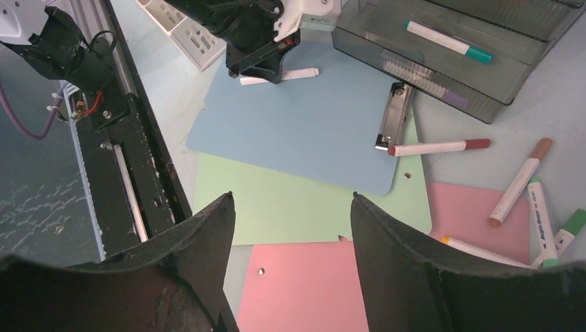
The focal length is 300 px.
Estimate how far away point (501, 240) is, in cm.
32.7
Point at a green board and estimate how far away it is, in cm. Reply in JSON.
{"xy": [291, 207], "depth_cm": 38.6}
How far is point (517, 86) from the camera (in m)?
0.361
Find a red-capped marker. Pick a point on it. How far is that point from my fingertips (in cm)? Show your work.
Where the fingertips would meet: pixel (292, 200), depth ≈ 14.9 cm
Red-capped marker: pixel (470, 144), depth ≈ 35.5 cm
Ahead = object depth - fingertip depth = 35.5 - 14.9 = 20.6 cm
Right of the fingertips ≈ 21.2 cm
Down from the fingertips ≈ -4.2 cm
Distance = sqrt(ahead^2 + right^2 + down^2) = sqrt(20.6^2 + 21.2^2 + (-4.2)^2) = 29.9 cm
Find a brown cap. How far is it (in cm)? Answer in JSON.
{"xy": [540, 151], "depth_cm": 33.8}
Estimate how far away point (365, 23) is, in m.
0.452
